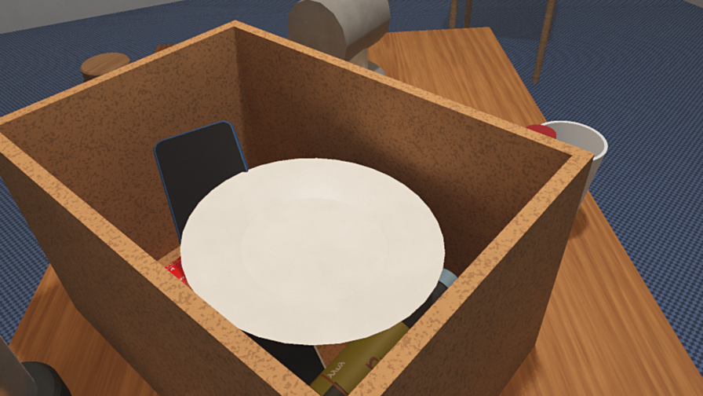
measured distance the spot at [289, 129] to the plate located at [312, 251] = 20 cm
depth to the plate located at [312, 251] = 42 cm
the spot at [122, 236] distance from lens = 32 cm
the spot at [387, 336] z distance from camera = 43 cm
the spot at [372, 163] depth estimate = 52 cm
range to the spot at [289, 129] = 58 cm
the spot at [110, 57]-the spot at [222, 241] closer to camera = the spot at [222, 241]
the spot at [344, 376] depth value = 42 cm
